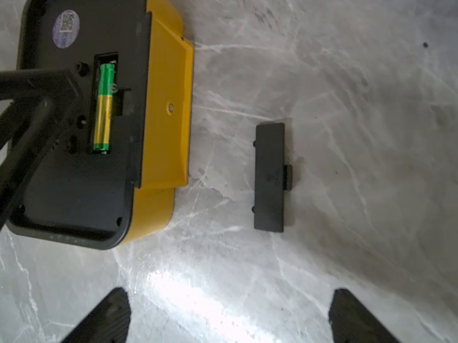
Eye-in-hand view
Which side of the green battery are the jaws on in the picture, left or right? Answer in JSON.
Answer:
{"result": "right"}
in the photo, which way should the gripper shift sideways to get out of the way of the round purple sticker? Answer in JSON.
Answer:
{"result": "right"}
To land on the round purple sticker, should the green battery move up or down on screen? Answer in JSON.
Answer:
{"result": "up"}
